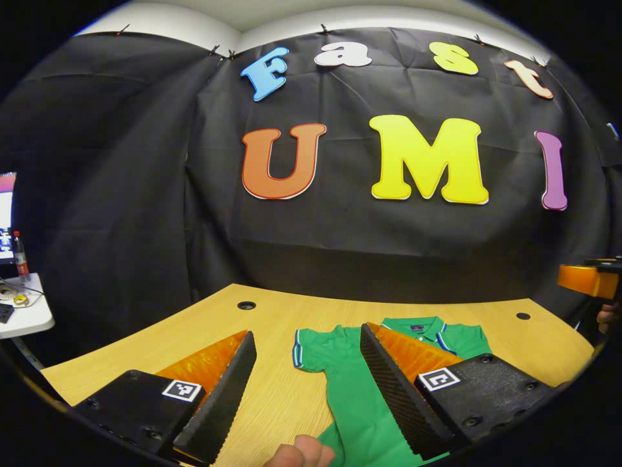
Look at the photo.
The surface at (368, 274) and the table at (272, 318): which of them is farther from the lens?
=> the surface at (368, 274)
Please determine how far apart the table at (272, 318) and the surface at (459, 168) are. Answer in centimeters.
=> 73.2 cm
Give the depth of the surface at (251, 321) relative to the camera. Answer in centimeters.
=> 46.3 cm
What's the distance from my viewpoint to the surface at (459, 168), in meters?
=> 0.489 m
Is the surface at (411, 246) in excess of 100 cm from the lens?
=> no
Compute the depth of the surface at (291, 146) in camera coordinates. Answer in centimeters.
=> 63.9 cm
